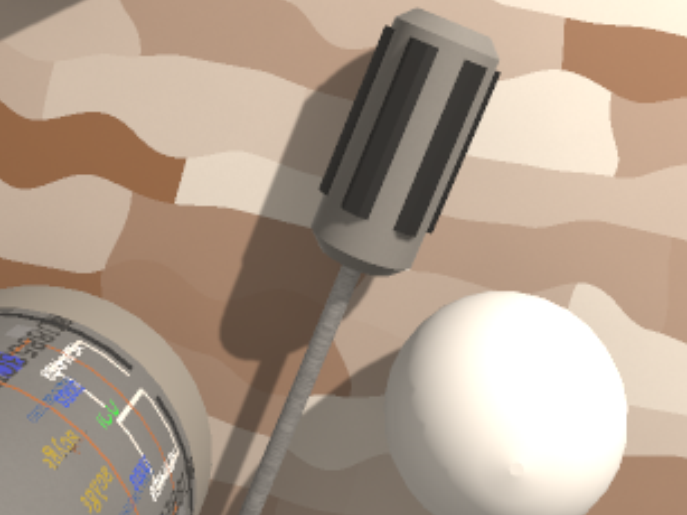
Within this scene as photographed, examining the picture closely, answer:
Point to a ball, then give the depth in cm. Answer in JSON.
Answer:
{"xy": [506, 415], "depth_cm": 14.9}

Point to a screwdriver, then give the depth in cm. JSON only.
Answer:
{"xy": [383, 191], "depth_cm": 16.1}

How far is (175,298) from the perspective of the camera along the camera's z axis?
192mm

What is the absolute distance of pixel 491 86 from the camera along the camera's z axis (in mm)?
164

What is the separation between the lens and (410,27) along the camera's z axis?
157 millimetres

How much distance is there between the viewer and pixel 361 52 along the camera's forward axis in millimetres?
176

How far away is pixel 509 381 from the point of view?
15.0cm

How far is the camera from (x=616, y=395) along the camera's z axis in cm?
15.7
